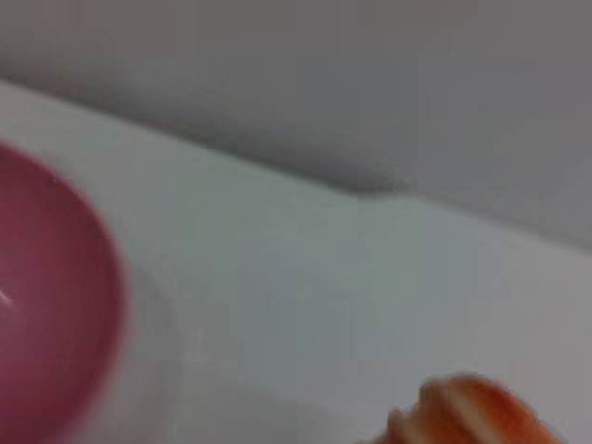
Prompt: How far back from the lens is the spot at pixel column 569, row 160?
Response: 431 millimeters.

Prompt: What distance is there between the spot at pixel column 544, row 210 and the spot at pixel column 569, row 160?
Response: 53 millimeters.

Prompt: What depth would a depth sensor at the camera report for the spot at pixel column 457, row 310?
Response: 417 millimeters.

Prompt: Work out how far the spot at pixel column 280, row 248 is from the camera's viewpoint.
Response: 424 millimeters.

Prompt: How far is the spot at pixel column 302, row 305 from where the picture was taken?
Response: 395 millimeters.

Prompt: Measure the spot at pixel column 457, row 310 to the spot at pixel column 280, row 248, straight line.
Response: 138 millimeters.

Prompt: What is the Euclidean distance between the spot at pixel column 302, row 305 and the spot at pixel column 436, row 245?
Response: 131 millimeters.

